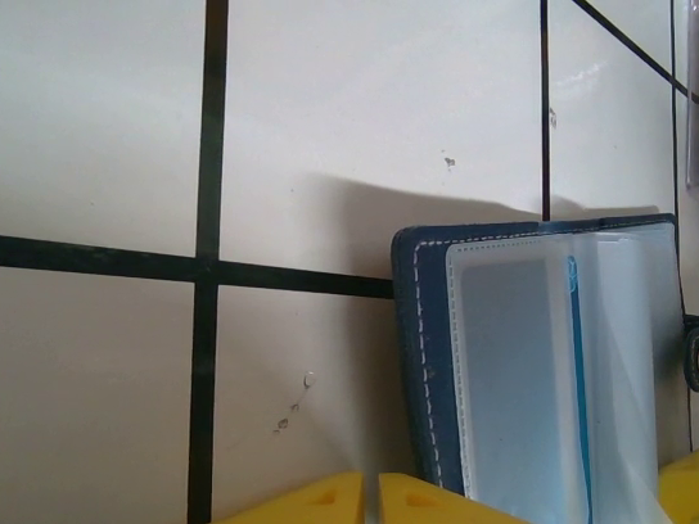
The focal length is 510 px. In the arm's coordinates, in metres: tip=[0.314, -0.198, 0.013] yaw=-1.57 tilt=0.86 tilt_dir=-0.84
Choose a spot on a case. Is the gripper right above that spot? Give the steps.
Case: at (550, 343)
Going straight down, the gripper lands at: (350, 489)
Error right in the image ≈ 0.049 m
Error up in the image ≈ 0.028 m
Image right, in the arm's axes = (cos(yaw), sin(yaw)) = (cos(-1.57), sin(-1.57)) = (0.001, -1.000)
Image up, in the arm's axes = (-sin(yaw), cos(yaw)) = (1.000, 0.001)
Move = error right × image right + error up × image up = 0.049 × (0.001, -1.000) + 0.028 × (1.000, 0.001) = (0.028, -0.049) m
Goal = tip + move = (0.314, -0.198) + (0.028, -0.049) = (0.342, -0.247) m
Distance to move = √(0.028² + (-0.049)²) = 0.056 m
Lined up (within 0.02 m)? 0.056 ≥ 0.02, so no
